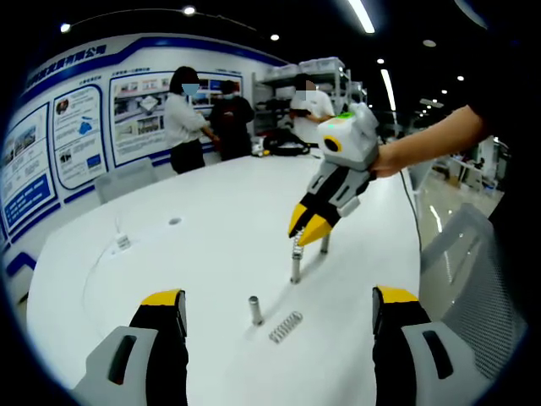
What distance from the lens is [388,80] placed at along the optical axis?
3.13 metres

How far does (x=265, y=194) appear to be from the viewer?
0.62 meters

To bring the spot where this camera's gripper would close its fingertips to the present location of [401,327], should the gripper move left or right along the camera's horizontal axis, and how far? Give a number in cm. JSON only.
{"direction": "right", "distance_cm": 5.4}

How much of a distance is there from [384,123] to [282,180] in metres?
4.57

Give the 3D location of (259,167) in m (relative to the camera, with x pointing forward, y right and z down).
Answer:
(1.020, -0.094, -0.235)

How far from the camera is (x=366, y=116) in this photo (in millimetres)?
172

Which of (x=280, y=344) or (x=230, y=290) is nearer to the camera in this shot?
(x=280, y=344)

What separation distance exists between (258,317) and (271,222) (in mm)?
273

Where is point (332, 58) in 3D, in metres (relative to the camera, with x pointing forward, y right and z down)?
(1.650, 0.749, -1.944)

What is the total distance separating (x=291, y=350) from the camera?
6.74 inches

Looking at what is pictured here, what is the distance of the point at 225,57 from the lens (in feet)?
6.07

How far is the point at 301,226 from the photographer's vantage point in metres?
0.25

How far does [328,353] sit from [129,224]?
2.057 feet

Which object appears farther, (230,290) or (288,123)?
(288,123)

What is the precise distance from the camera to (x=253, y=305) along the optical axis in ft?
0.61

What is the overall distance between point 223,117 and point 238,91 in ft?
2.50

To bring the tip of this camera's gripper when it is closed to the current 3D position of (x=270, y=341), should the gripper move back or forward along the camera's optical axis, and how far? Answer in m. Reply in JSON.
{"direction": "forward", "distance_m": 0.069}

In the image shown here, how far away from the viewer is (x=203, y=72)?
1.73m

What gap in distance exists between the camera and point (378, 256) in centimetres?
31.5

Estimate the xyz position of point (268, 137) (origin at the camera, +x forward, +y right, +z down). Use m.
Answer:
(1.444, -0.059, -0.597)

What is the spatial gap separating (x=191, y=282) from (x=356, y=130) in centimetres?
34.4

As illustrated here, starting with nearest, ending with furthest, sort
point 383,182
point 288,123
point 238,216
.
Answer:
point 238,216, point 383,182, point 288,123

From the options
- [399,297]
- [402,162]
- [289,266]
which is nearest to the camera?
[399,297]

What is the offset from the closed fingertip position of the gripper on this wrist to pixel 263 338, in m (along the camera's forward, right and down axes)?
(0.073, -0.019, 0.113)

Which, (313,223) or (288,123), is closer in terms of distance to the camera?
(313,223)

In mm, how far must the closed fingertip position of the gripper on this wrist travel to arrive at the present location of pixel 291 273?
192

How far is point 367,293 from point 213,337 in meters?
0.24
